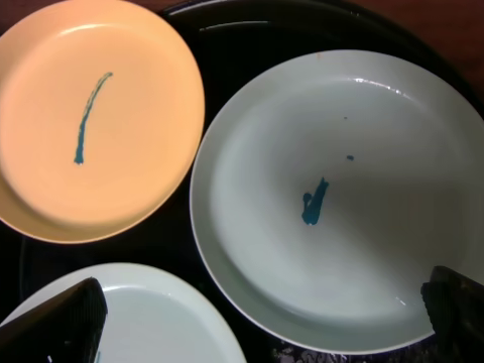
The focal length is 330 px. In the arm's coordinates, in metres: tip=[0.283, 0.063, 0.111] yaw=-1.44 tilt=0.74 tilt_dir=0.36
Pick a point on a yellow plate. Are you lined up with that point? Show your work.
Yellow plate: pixel (83, 115)
Going straight down, the gripper lands at: (293, 287)
Offset right in the image ≈ -0.158 m
Offset up in the image ≈ 0.126 m
Image right, in the arm's axes = (cos(yaw), sin(yaw)) = (cos(-1.44), sin(-1.44)) = (0.130, -0.991)
Image up, in the arm's axes = (-sin(yaw), cos(yaw)) = (0.991, 0.130)
Move = offset right * image right + offset up * image up = -0.158 * (0.130, -0.991) + 0.126 * (0.991, 0.130) = (0.104, 0.173) m
Goal = tip + move = (0.283, 0.063) + (0.104, 0.173) = (0.387, 0.236) m
Length of the move = sqrt(0.104^2 + 0.173^2) = 0.202 m
Lined up (within 0.02 m)? 0.202 >= 0.02, so no
